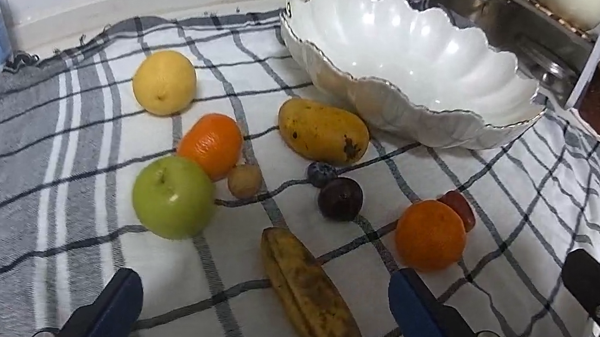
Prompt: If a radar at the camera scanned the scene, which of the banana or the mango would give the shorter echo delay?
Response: the banana

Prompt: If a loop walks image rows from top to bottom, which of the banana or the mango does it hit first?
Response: the mango

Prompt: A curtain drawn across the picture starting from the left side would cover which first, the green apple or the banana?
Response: the green apple

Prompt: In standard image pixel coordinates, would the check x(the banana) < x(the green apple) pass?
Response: no

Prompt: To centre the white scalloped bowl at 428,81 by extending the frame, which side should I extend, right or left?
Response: right

